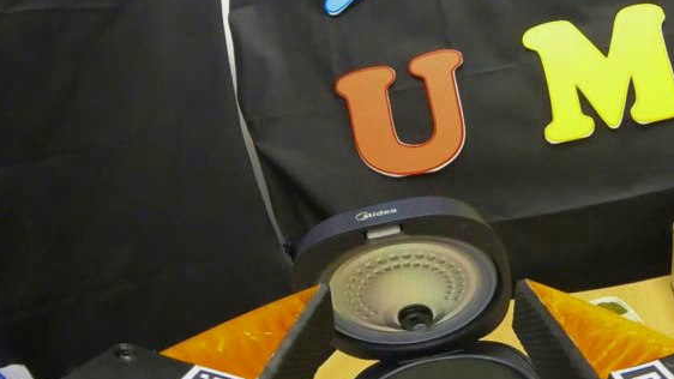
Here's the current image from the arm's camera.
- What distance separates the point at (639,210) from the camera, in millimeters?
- 600 mm
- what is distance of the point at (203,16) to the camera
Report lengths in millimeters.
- 932 mm
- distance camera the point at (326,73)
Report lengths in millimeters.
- 930 mm
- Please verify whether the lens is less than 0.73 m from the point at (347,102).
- no
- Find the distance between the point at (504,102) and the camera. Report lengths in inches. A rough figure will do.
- 28 in
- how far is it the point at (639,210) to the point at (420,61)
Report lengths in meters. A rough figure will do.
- 0.61 m
